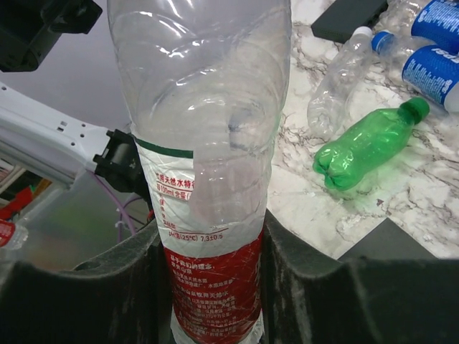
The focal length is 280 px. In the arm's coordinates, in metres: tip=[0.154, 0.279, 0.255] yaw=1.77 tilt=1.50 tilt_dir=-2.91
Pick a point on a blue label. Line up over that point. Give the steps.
Blue label: at (431, 69)
Going straight down, the gripper lands at: (326, 297)
Error right in the picture ≈ 0.185 m
Error up in the picture ≈ 0.222 m
Picture right, in the arm's axes = (cos(yaw), sin(yaw)) = (cos(1.77), sin(1.77)) = (-0.198, 0.980)
Picture up, in the arm's axes = (-sin(yaw), cos(yaw)) = (-0.980, -0.198)
Move = error right × picture right + error up × picture up = 0.185 × (-0.198, 0.980) + 0.222 × (-0.980, -0.198) = (-0.254, 0.137) m
New position = tip + move = (0.154, 0.279) + (-0.254, 0.137) = (-0.100, 0.416) m
Length of the move = √((-0.254)² + 0.137²) = 0.289 m
Lined up already (within 0.02 m)? 0.289 ≥ 0.02, so no
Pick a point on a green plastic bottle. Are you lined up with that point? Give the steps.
Green plastic bottle: at (381, 134)
Going straight down, the gripper lands at: (326, 297)
Error right in the picture ≈ 0.109 m
Error up in the picture ≈ 0.154 m
Picture right, in the arm's axes = (cos(yaw), sin(yaw)) = (cos(1.77), sin(1.77)) = (-0.198, 0.980)
Picture up, in the arm's axes = (-sin(yaw), cos(yaw)) = (-0.980, -0.198)
Move = error right × picture right + error up × picture up = 0.109 × (-0.198, 0.980) + 0.154 × (-0.980, -0.198) = (-0.173, 0.076) m
New position = tip + move = (0.154, 0.279) + (-0.173, 0.076) = (-0.019, 0.355) m
Length of the move = √((-0.173)² + 0.076²) = 0.189 m
Lined up (within 0.02 m)? 0.189 ≥ 0.02, so no
